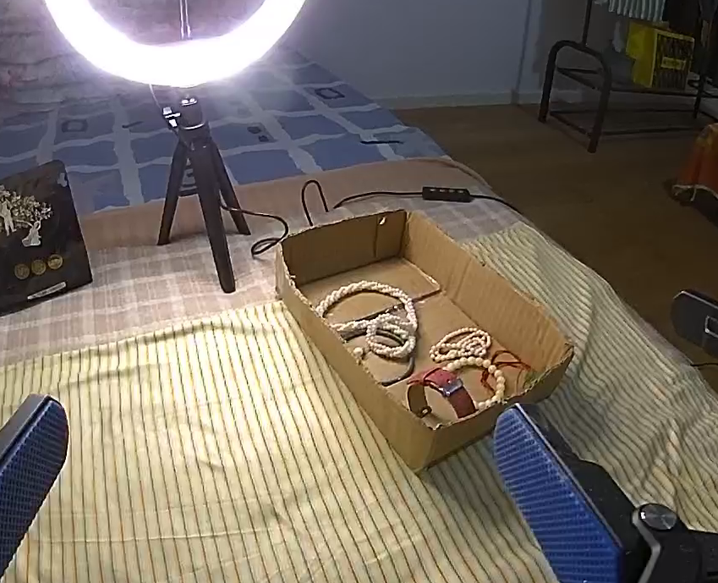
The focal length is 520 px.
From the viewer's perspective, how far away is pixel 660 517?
74mm

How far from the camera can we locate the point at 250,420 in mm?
411

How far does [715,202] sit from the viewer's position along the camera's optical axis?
1474mm

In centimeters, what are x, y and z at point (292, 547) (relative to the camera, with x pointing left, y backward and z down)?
(4.0, -32.7, 17.7)

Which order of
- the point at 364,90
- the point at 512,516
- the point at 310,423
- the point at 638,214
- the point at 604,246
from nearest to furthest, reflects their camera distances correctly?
the point at 512,516, the point at 310,423, the point at 604,246, the point at 638,214, the point at 364,90

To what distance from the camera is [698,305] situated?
0.533ft

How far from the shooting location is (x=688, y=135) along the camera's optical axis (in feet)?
7.211

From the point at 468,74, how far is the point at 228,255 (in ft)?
6.108

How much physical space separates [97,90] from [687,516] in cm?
131.6

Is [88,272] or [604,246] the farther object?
[604,246]

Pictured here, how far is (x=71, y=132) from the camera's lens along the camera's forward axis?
0.902 metres

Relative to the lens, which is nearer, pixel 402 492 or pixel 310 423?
pixel 402 492

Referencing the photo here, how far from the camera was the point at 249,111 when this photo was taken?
3.376 feet

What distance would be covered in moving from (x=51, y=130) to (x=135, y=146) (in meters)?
0.249

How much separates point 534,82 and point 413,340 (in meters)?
2.143

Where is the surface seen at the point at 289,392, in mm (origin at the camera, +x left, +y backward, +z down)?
(58, -439, 86)

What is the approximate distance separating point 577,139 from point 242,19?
1.842 m

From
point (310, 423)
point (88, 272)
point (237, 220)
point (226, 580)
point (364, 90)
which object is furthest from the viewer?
point (364, 90)

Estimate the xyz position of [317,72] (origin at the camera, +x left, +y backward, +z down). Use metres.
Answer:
(0.099, -1.312, -0.586)

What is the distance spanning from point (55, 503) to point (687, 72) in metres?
2.671

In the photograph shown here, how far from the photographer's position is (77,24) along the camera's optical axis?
1.171 feet

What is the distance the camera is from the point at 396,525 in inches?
13.72
